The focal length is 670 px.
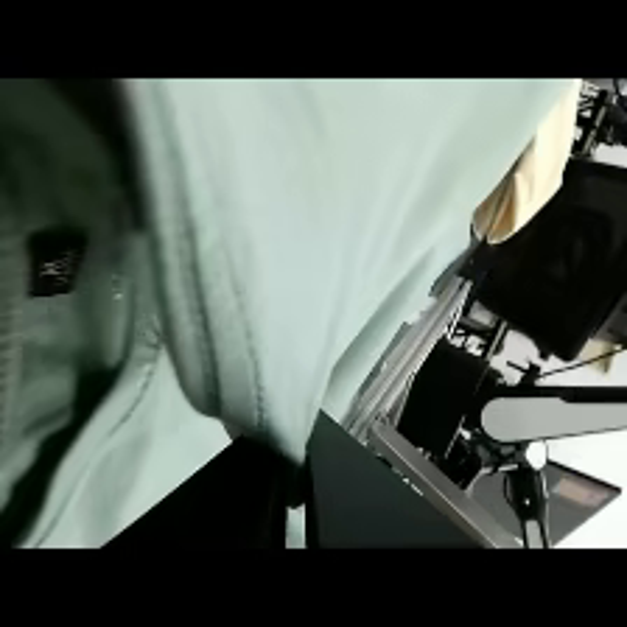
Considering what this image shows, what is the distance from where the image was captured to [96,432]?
0.218 metres

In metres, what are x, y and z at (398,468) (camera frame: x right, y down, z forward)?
(0.107, 0.145, 0.673)

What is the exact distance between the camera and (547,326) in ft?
5.753

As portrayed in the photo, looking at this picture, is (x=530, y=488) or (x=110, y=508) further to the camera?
(x=530, y=488)

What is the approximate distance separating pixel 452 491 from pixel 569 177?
1283 mm

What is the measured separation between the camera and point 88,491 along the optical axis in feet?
0.775

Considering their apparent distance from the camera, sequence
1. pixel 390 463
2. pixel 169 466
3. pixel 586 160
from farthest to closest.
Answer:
pixel 586 160 → pixel 390 463 → pixel 169 466

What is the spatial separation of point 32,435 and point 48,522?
0.104 feet

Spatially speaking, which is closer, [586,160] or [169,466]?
[169,466]

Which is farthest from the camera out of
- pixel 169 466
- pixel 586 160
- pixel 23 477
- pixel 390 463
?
pixel 586 160

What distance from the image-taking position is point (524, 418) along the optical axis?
31.80 inches

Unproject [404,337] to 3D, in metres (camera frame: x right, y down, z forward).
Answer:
(0.123, 0.014, 0.737)

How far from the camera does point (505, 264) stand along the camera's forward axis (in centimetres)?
180.1

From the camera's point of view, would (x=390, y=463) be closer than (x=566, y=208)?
Yes

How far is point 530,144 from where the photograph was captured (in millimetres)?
882

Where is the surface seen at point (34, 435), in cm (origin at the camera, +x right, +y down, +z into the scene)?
(-7.5, 3.2, 19.6)

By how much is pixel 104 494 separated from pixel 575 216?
1.681 metres

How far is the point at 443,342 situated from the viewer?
861mm

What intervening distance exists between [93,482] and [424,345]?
63.9 cm

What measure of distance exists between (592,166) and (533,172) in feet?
2.857

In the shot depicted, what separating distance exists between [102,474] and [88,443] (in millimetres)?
31

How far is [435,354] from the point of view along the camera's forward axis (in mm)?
839

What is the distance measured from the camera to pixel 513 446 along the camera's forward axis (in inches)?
32.08
